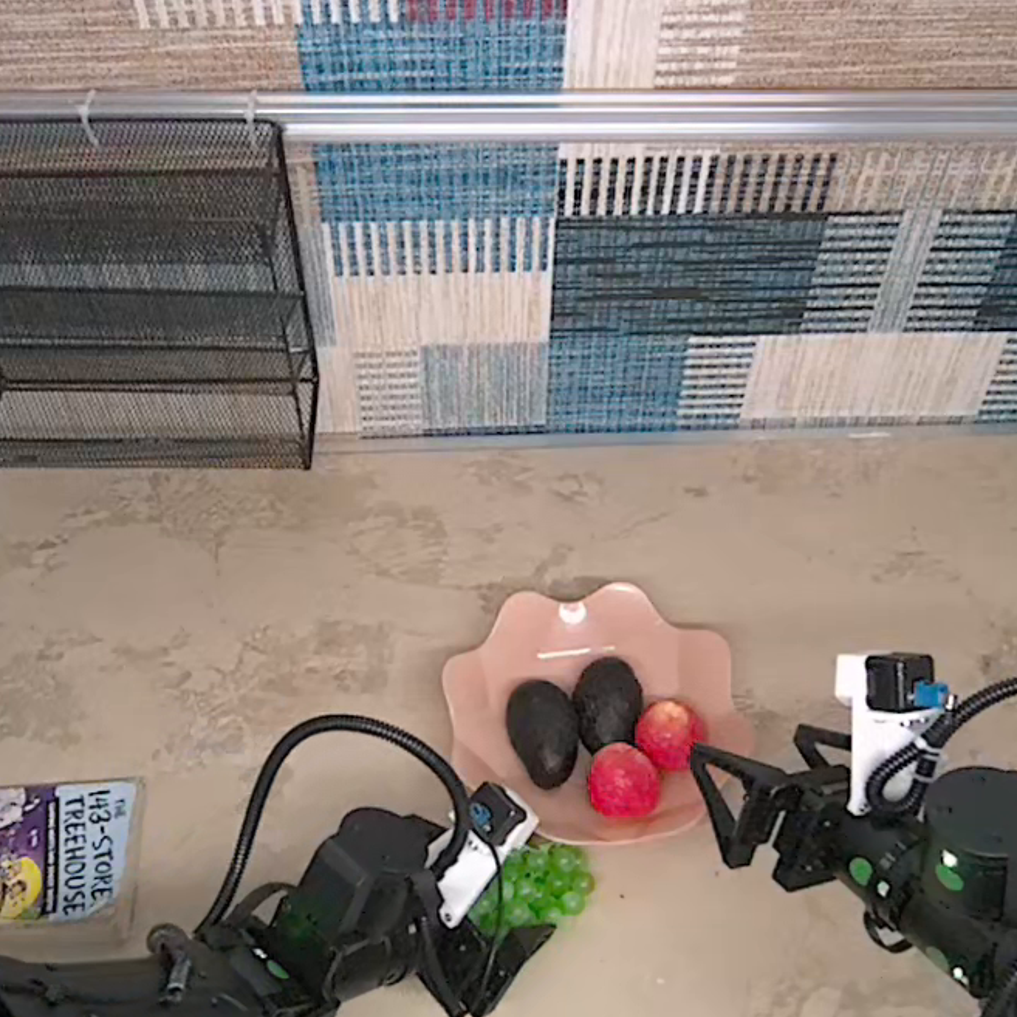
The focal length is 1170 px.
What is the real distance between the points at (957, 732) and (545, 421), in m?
0.680
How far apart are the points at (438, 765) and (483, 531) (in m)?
0.482
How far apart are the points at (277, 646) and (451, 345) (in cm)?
35.3
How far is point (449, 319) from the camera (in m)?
1.160
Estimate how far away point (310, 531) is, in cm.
117.0
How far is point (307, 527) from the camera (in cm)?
117.3
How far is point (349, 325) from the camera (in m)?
1.158
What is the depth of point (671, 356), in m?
1.202
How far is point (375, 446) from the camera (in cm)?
126.3
